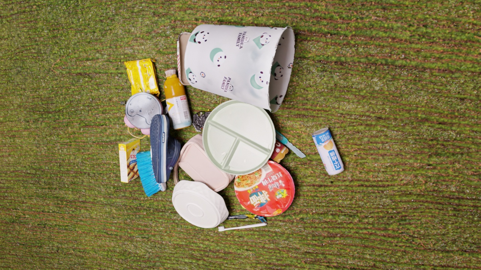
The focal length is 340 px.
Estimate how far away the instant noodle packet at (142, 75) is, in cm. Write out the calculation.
Opposite edges: (149, 58), (157, 96)
Physical size across the line of sight ≈ 13.0 cm
Size in the image = sqrt((157 - 149)^2 + (96 - 58)^2) = 39 px
Distance = focal length * physical size / size in the image = 340 * 13.0 / 39 = 113.3 cm
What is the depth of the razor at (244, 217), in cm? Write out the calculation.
Opposite edges: (227, 217), (266, 220)
Physical size across the line of sight ≈ 13.3 cm
Size in the image = sqrt((266 - 227)^2 + (220 - 217)^2) = 39 px
Distance = focal length * physical size / size in the image = 340 * 13.3 / 39 = 115.9 cm
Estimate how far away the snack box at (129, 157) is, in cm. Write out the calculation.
Opposite edges: (129, 139), (130, 181)
Physical size across the line of sight ≈ 14.6 cm
Size in the image = sqrt((130 - 129)^2 + (181 - 139)^2) = 42 px
Distance = focal length * physical size / size in the image = 340 * 14.6 / 42 = 118.2 cm
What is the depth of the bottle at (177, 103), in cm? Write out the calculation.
Opposite edges: (168, 69), (182, 128)
Physical size across the line of sight ≈ 19.5 cm
Size in the image = sqrt((182 - 168)^2 + (128 - 69)^2) = 61 px
Distance = focal length * physical size / size in the image = 340 * 19.5 / 61 = 108.7 cm
